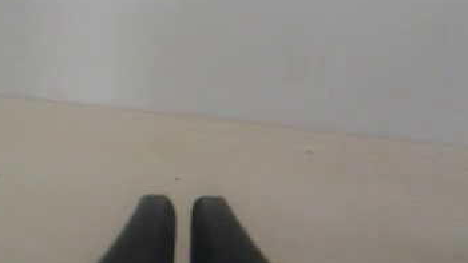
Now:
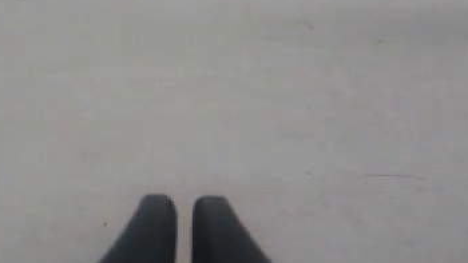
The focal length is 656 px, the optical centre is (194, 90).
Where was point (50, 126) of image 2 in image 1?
out of view
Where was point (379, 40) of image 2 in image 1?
out of view
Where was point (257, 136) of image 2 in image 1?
out of view
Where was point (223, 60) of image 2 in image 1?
out of view
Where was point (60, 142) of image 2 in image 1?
out of view
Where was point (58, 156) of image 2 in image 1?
out of view
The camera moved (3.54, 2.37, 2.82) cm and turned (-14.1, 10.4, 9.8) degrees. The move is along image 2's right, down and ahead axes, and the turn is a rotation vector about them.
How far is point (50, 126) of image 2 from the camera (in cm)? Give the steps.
Match in image 1: out of view, so can't triangulate
Depth by eye ~ 42.5 cm
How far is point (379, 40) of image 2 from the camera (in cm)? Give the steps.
Match in image 1: out of view, so can't triangulate
Depth by eye ~ 50.8 cm
